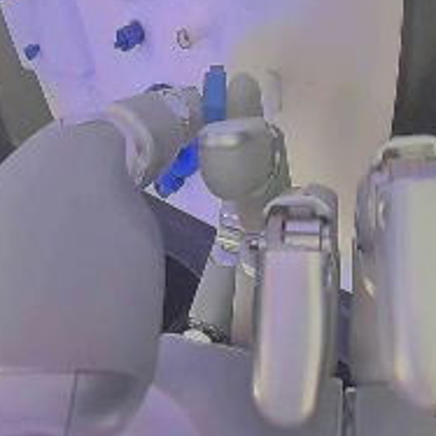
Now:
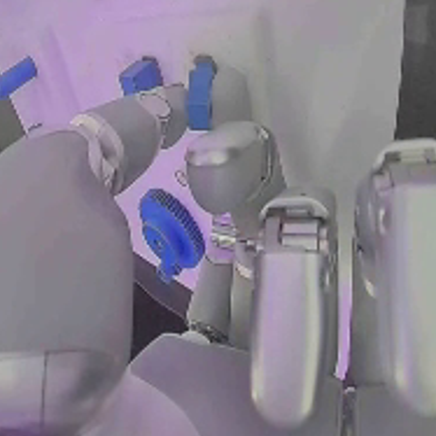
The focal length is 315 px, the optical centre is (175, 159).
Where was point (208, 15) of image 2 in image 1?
out of view
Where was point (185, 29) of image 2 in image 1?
out of view
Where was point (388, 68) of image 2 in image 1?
out of view
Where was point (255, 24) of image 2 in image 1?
out of view
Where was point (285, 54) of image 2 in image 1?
out of view
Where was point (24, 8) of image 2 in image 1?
out of view
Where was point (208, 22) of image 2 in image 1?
out of view
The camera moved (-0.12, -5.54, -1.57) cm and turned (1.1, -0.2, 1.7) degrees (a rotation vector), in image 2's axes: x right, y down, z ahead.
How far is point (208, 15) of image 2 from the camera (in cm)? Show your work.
Same point in image 1: out of view, so can't triangulate
Depth by eye: about 12.2 cm
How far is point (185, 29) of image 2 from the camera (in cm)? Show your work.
Same point in image 1: out of view, so can't triangulate
Depth by eye: about 13.2 cm
